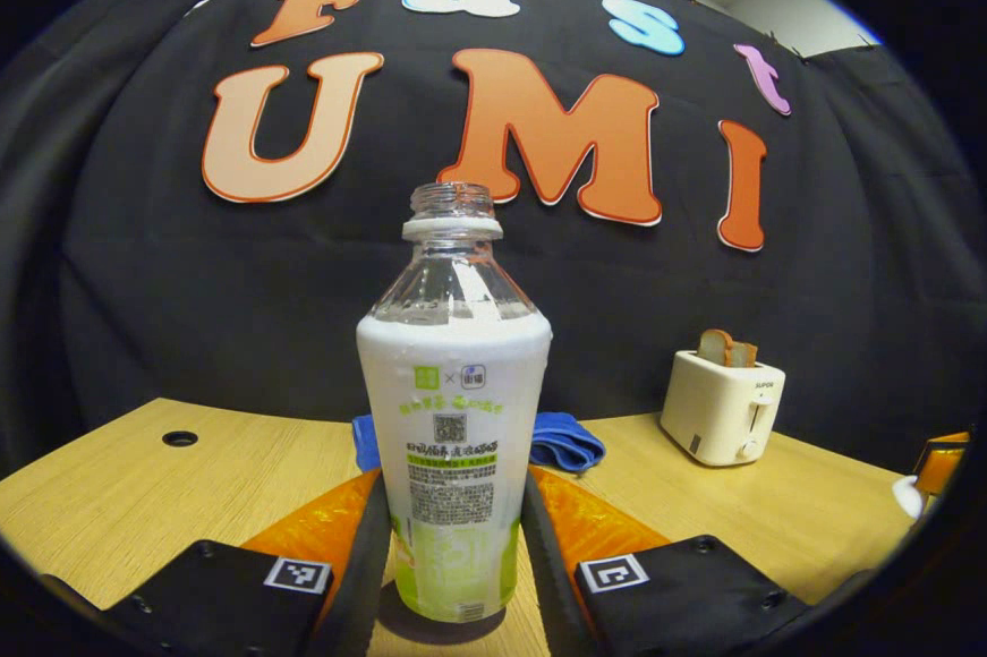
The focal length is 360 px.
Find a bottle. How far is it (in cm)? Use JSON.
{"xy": [454, 332], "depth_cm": 8.4}
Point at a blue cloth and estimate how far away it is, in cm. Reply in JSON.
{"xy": [566, 445], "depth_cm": 38.2}
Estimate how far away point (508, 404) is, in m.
0.09
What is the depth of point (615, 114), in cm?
44.1
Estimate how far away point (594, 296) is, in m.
0.49
